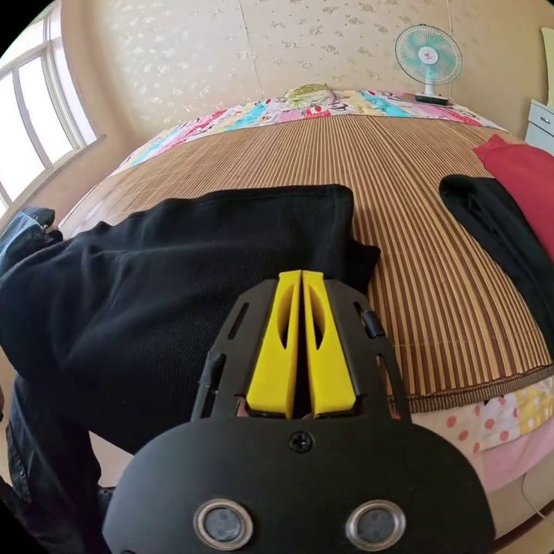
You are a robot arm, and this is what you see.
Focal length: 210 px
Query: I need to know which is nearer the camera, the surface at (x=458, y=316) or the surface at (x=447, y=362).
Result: The surface at (x=447, y=362) is closer to the camera.
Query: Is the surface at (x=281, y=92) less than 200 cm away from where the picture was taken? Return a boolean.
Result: True
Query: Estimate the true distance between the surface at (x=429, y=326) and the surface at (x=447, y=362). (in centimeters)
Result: Just about 4.0 cm.
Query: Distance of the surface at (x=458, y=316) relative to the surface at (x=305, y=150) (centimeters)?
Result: roughly 51.9 cm
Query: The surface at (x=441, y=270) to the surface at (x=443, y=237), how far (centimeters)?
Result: That's roughly 6.6 cm.
